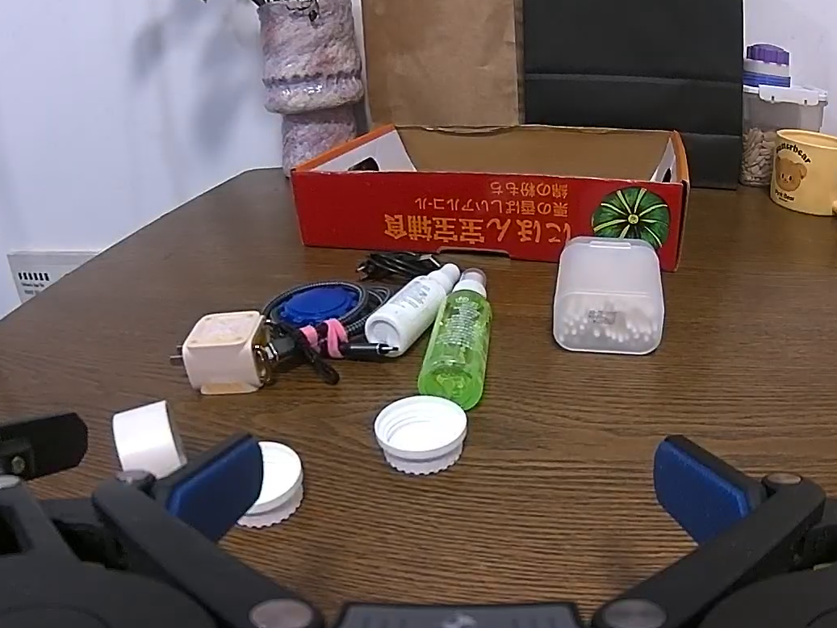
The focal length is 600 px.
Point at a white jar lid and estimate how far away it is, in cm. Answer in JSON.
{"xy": [420, 434], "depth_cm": 26.0}
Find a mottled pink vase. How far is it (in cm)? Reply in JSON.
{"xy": [313, 81], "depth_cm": 69.6}
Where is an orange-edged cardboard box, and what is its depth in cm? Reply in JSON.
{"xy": [515, 190], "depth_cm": 44.7}
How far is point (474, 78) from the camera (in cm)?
70.1
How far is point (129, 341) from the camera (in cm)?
38.4
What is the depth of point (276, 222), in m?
0.60
